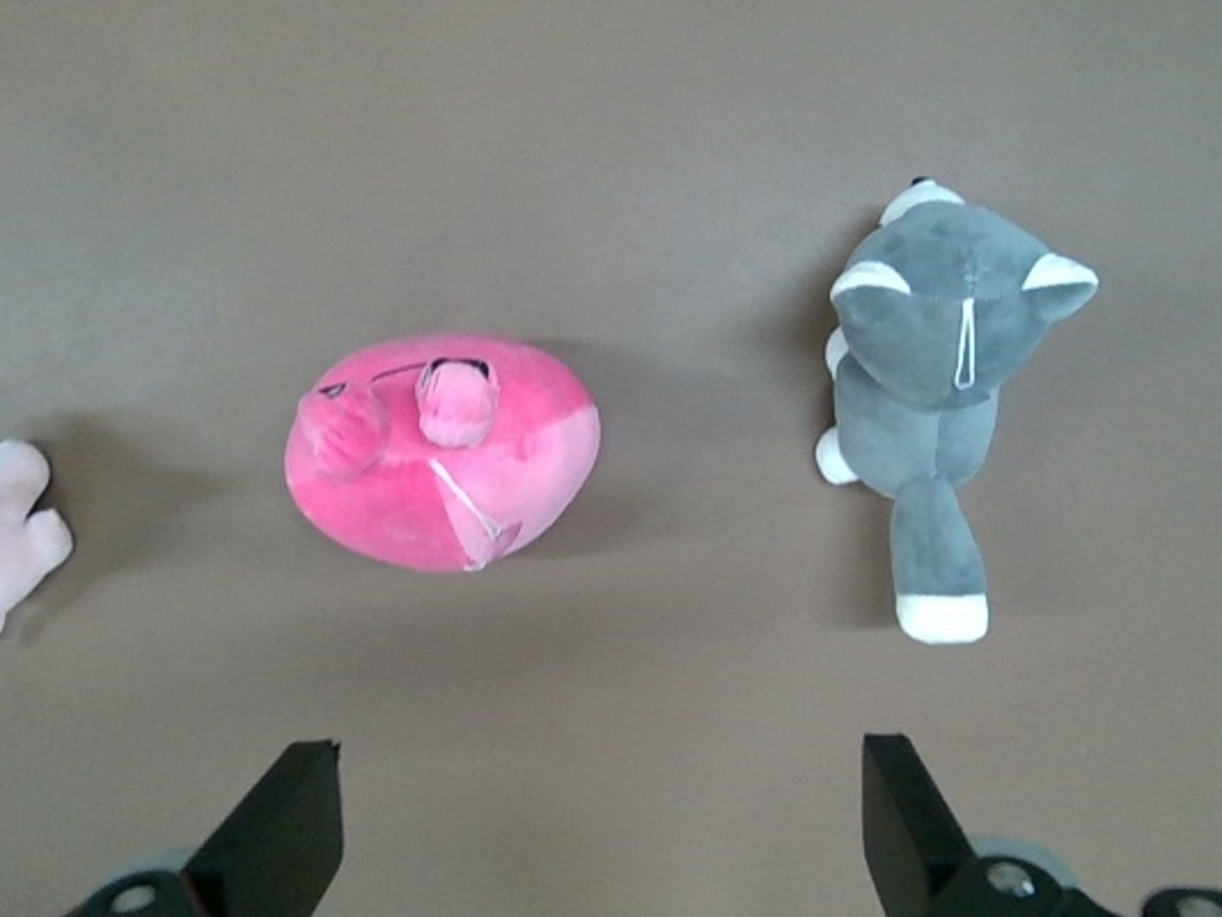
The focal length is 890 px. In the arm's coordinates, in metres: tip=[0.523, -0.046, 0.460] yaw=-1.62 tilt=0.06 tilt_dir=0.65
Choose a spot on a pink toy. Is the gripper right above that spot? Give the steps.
Pink toy: at (439, 450)
Spot straight below the gripper: (666, 469)
Error right in the image ≈ -0.113 m
Error up in the image ≈ 0.030 m
Image right, in the arm's axes = (cos(yaw), sin(yaw)) = (cos(-1.62), sin(-1.62)) = (-0.049, -0.999)
Image up, in the arm's axes = (-sin(yaw), cos(yaw)) = (0.999, -0.049)
Move = error right * image right + error up * image up = -0.113 * (-0.049, -0.999) + 0.030 * (0.999, -0.049) = (0.036, 0.111) m
New position = tip + move = (0.523, -0.046) + (0.036, 0.111) = (0.559, 0.065) m
Distance to move = sqrt(0.036^2 + 0.111^2) = 0.117 m
Lined up (within 0.02 m)? 0.117 >= 0.02, so no
